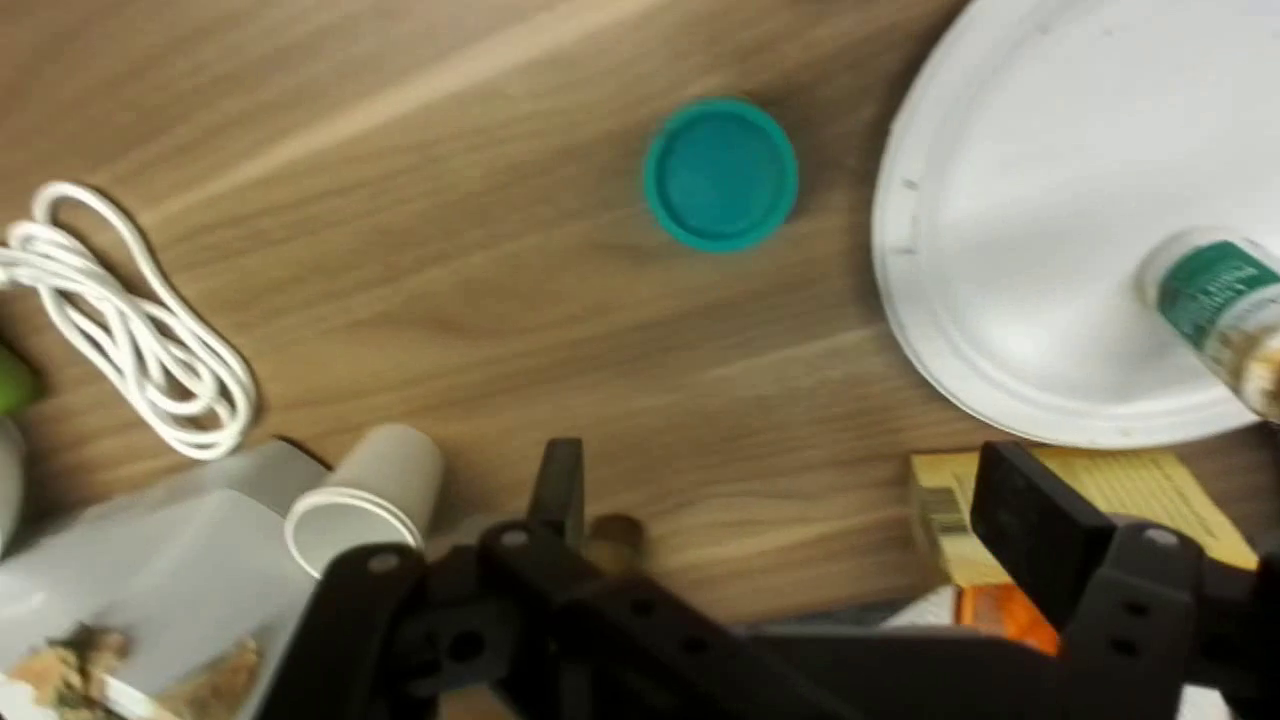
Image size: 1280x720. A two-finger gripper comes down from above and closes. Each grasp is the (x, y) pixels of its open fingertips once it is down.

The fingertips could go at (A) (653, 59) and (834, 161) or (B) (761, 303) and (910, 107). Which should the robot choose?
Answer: A

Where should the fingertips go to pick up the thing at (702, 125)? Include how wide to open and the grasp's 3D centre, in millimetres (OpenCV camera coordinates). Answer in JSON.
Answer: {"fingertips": [[622, 153], [822, 158]], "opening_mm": 73, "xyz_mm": [28, -76, 267]}

